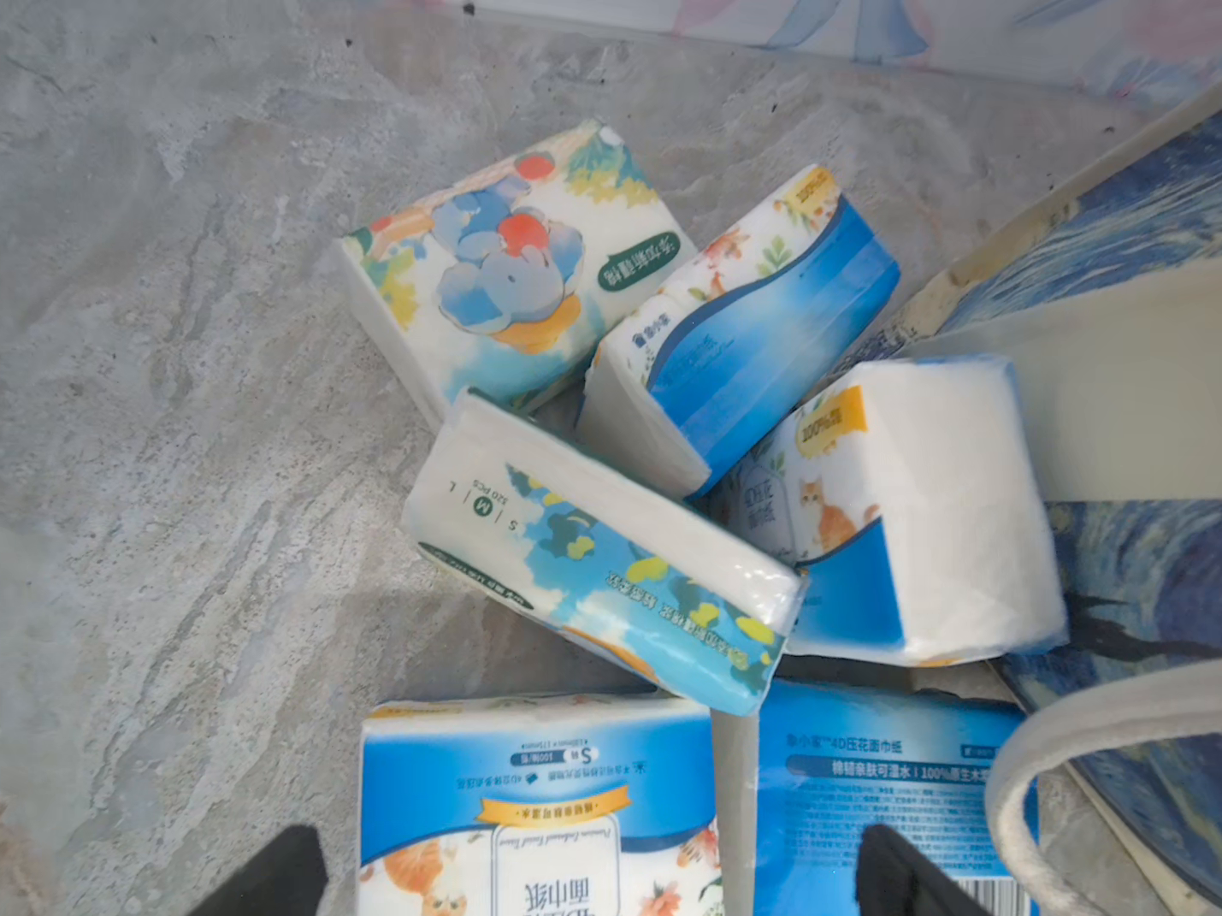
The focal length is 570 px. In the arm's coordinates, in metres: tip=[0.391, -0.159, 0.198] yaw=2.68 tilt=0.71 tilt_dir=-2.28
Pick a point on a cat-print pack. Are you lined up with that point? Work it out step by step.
Cat-print pack: pixel (537, 854)
Spot straight below the gripper: (524, 746)
Error right in the picture ≈ 0.006 m
Error up in the picture ≈ -0.034 m
Picture right, in the arm's axes = (cos(yaw), sin(yaw)) = (cos(2.68), sin(2.68)) = (-0.895, 0.445)
Picture up, in the arm's axes = (-sin(yaw), cos(yaw)) = (-0.445, -0.895)
Move = error right × picture right + error up × picture up = 0.006 × (-0.895, 0.445) + (-0.034) × (-0.445, -0.895) = (0.010, 0.033) m
Goal = tip + move = (0.391, -0.159) + (0.010, 0.033) = (0.401, -0.126) m
Length of the move = √(0.010² + 0.033²) = 0.034 m
Lined up (within 0.02 m)? 0.034 ≥ 0.02, so no
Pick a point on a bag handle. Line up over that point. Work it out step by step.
Bag handle: pixel (1027, 771)
Spot straight below the gripper: (524, 746)
Error right in the picture ≈ 0.156 m
Error up in the picture ≈ -0.005 m
Picture right, in the arm's axes = (cos(yaw), sin(yaw)) = (cos(2.68), sin(2.68)) = (-0.895, 0.445)
Picture up, in the arm's axes = (-sin(yaw), cos(yaw)) = (-0.445, -0.895)
Move = error right × picture right + error up × picture up = 0.156 × (-0.895, 0.445) + (-0.005) × (-0.445, -0.895) = (-0.137, 0.074) m
Goal = tip + move = (0.391, -0.159) + (-0.137, 0.074) = (0.254, -0.085) m
Length of the move = √((-0.137)² + 0.074²) = 0.156 m
Lined up to begin with (within 0.02 m)? 0.156 ≥ 0.02, so no
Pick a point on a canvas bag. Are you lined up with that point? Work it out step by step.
Canvas bag: pixel (1204, 400)
Spot straight below the gripper: (524, 746)
Error right in the picture ≈ 0.180 m
Error up in the picture ≈ 0.095 m
Picture right, in the arm's axes = (cos(yaw), sin(yaw)) = (cos(2.68), sin(2.68)) = (-0.895, 0.445)
Picture up, in the arm's axes = (-sin(yaw), cos(yaw)) = (-0.445, -0.895)
Move = error right × picture right + error up × picture up = 0.180 × (-0.895, 0.445) + 0.095 × (-0.445, -0.895) = (-0.203, -0.005) m
Goal = tip + move = (0.391, -0.159) + (-0.203, -0.005) = (0.188, -0.164) m
Length of the move = √((-0.203)² + (-0.005)²) = 0.203 m
Lined up (within 0.02 m)? 0.203 ≥ 0.02, so no
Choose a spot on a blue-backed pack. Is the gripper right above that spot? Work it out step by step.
Blue-backed pack: pixel (849, 799)
Spot straight below the gripper: (524, 746)
Error right in the picture ≈ 0.128 m
Error up in the picture ≈ -0.022 m
Picture right, in the arm's axes = (cos(yaw), sin(yaw)) = (cos(2.68), sin(2.68)) = (-0.895, 0.445)
Picture up, in the arm's axes = (-sin(yaw), cos(yaw)) = (-0.445, -0.895)
Move = error right × picture right + error up × picture up = 0.128 × (-0.895, 0.445) + (-0.022) × (-0.445, -0.895) = (-0.105, 0.077) m
Goal = tip + move = (0.391, -0.159) + (-0.105, 0.077) = (0.286, -0.082) m
Length of the move = √((-0.105)² + 0.077²) = 0.130 m
Lined up (within 0.02 m)? 0.130 ≥ 0.02, so no
